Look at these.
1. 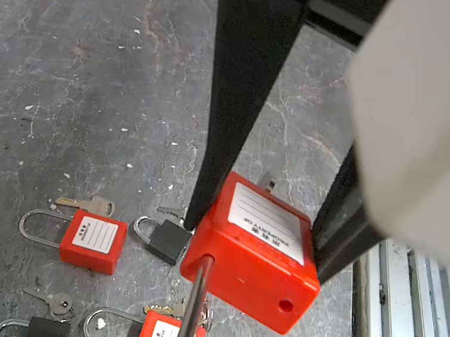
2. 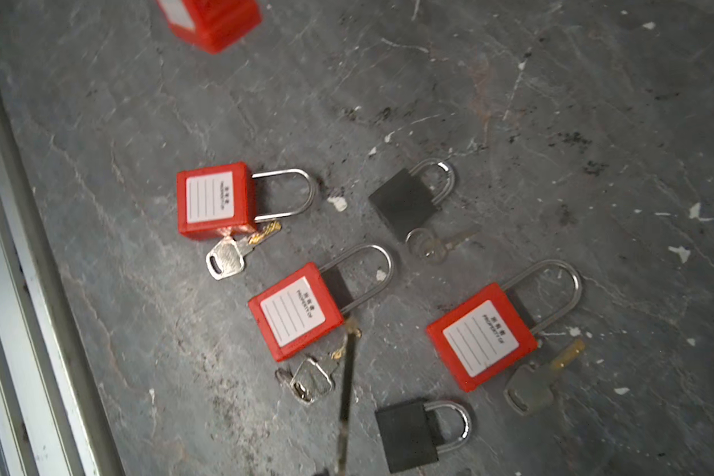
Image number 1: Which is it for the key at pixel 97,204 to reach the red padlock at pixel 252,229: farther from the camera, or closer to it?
closer

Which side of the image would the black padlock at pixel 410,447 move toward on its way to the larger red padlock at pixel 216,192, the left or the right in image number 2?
left

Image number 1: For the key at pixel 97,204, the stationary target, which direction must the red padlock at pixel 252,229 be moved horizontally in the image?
left

